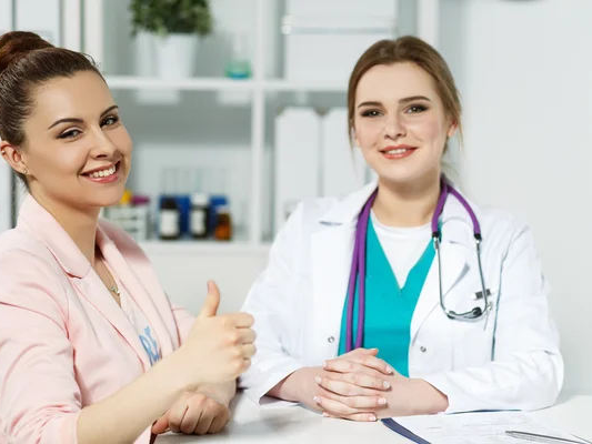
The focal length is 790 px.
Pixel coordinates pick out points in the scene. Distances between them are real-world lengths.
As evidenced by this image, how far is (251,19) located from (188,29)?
342 millimetres

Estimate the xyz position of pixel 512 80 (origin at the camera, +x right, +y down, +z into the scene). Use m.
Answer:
(0.82, -0.54, 2.99)

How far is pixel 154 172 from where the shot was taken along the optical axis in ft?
10.1

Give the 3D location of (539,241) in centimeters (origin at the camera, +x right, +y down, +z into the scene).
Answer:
(93, 7, 303)

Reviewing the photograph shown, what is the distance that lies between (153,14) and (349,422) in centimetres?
189

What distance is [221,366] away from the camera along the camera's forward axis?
1056 millimetres

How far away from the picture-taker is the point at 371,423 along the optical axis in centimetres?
132

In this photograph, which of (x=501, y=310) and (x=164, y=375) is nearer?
(x=164, y=375)

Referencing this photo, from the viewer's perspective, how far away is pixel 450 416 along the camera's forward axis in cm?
137

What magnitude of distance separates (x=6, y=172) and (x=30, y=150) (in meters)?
1.44

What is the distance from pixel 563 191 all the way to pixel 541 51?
536mm

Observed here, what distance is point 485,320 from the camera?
167cm

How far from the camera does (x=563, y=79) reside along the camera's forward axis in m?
2.98

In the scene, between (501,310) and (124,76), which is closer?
(501,310)

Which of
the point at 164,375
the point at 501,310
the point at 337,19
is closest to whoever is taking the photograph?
the point at 164,375

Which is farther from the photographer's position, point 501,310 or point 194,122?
point 194,122

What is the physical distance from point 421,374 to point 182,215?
56.7 inches

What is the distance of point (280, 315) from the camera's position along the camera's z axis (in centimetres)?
174

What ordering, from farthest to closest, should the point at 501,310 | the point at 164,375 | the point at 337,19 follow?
the point at 337,19 → the point at 501,310 → the point at 164,375

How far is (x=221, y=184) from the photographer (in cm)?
310

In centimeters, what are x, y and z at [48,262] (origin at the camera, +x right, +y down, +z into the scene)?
(-37, 6, 119)

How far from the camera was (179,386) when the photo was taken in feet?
3.45

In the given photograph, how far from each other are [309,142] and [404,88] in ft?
3.09
